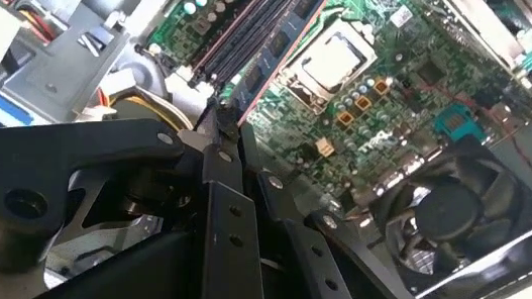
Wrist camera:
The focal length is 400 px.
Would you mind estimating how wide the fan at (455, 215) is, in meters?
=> 0.091
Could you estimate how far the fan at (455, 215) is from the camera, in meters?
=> 0.260
